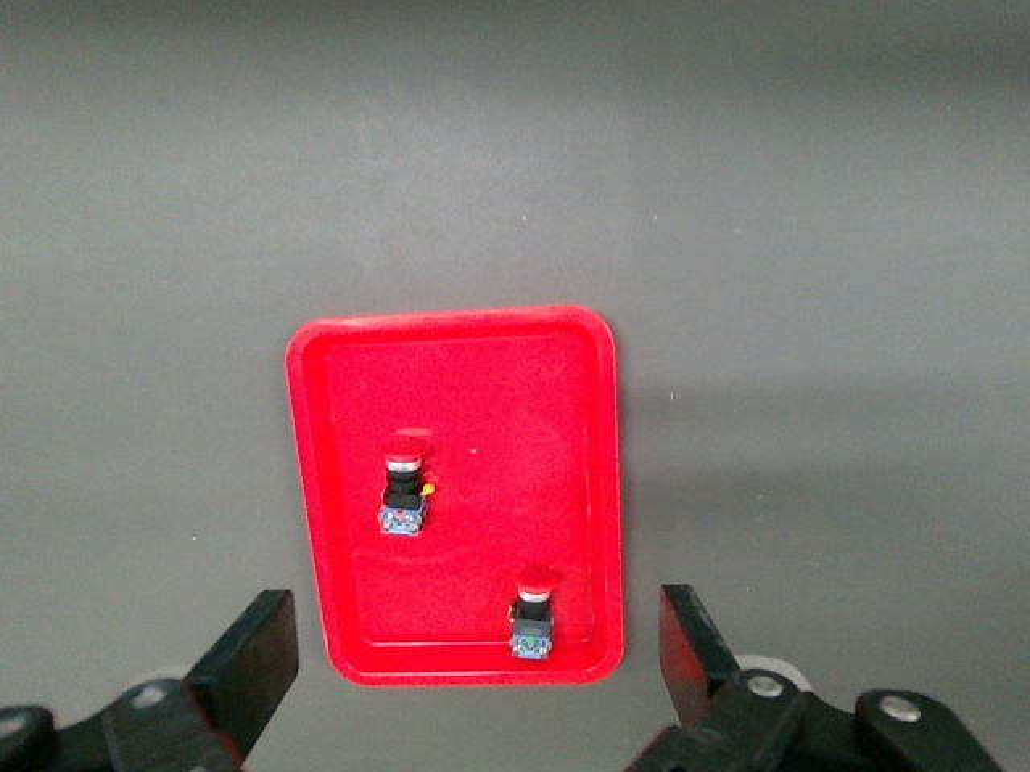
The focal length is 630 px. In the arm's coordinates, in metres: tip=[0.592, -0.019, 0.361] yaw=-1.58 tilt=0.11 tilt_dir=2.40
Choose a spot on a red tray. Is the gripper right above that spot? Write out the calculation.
Red tray: pixel (509, 390)
Spot straight below the gripper: (540, 391)
Gap right in the picture ≈ -0.027 m
Gap up in the picture ≈ 0.002 m
Picture right, in the arm's axes = (cos(yaw), sin(yaw)) = (cos(-1.58), sin(-1.58)) = (-0.009, -1.000)
Picture up, in the arm's axes = (-sin(yaw), cos(yaw)) = (1.000, -0.009)
Move = gap right × picture right + gap up × picture up = -0.027 × (-0.009, -1.000) + 0.002 × (1.000, -0.009) = (0.002, 0.027) m
New position = tip + move = (0.592, -0.019) + (0.002, 0.027) = (0.594, 0.008) m
Length of the move = √(0.002² + 0.027²) = 0.027 m
Lined up (within 0.02 m)? 0.027 ≥ 0.02, so no
